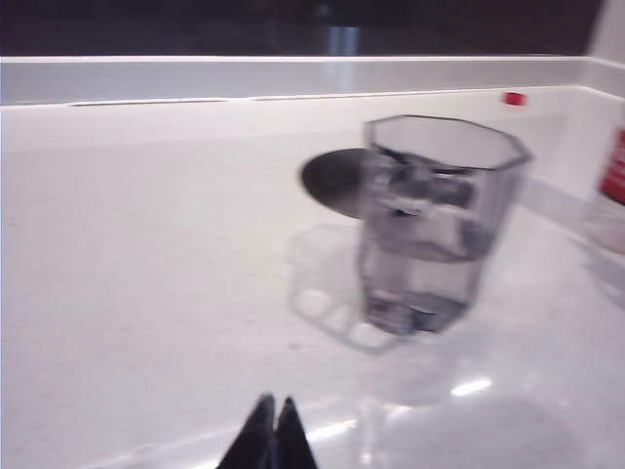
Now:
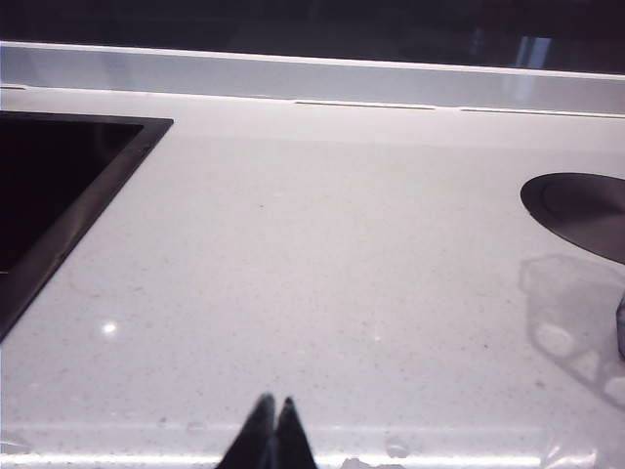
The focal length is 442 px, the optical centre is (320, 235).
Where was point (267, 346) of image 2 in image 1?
[2, 379]
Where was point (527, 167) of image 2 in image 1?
[308, 148]
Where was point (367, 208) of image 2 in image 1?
[143, 209]
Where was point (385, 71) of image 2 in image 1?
[169, 66]
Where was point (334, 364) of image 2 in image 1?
[83, 380]
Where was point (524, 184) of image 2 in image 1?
[304, 165]
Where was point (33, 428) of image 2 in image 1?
out of view
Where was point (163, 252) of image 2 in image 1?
out of view
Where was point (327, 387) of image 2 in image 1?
[72, 406]
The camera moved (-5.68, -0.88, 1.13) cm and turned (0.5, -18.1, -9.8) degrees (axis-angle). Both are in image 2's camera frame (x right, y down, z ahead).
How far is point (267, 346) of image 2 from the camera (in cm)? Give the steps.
Match in image 1: (2, 379)
Lens distortion: small
With the camera's turn undone = (2, 379) rotated by (-0.5, 18.1, 9.8) degrees = (163, 324)
Parallax in x = 163 − 267 = -104 px
Pixels from centre = 163 − 320 = -157 px
Depth = (focal length × move right − pixels from centre × move ahead) / parallax = (442 × (-5.68) − (-157) × 1.13) / (-104) = (-2510.56 − (-177.41)) / (-104) = -2333.15 / (-104) = 22.4 cm
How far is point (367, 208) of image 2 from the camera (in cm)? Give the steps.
Match in image 1: (143, 209)
Lens distortion: small
With the camera's turn undone = (143, 209) rotated by (-0.5, 18.1, 9.8) degrees = (297, 198)
Parallax in x = 297 − 367 = -70 px
Pixels from centre = 297 − 320 = -23 px
Depth = (focal length × move right − pixels from centre × move ahead) / parallax = (442 × (-5.68) − (-23) × 1.13) / (-70) = (-2510.56 − (-25.99)) / (-70) = -2484.57 / (-70) = 35.5 cm
